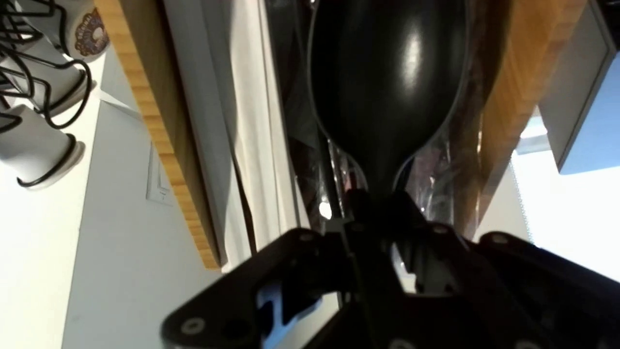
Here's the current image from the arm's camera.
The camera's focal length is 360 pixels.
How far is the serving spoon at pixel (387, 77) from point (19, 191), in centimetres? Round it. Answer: 64 centimetres
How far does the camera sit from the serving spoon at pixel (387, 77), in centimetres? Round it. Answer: 14 centimetres
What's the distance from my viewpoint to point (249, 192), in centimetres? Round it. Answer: 20 centimetres
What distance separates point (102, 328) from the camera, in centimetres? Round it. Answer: 51 centimetres
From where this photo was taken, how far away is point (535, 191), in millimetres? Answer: 846 millimetres
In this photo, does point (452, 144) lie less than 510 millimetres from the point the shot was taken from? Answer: Yes
